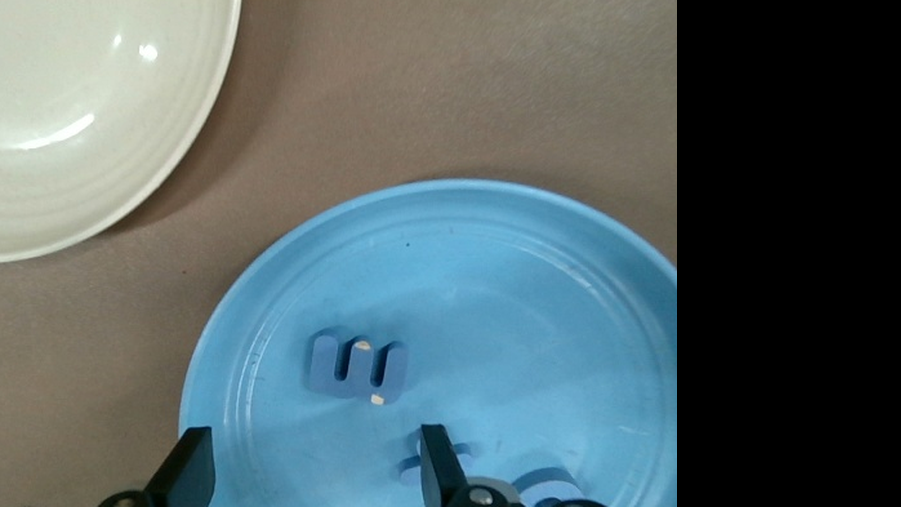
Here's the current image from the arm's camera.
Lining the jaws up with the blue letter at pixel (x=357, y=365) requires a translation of 1.5 cm right and 1.7 cm up.
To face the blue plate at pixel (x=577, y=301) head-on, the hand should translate 9.7 cm right and 4.3 cm up.
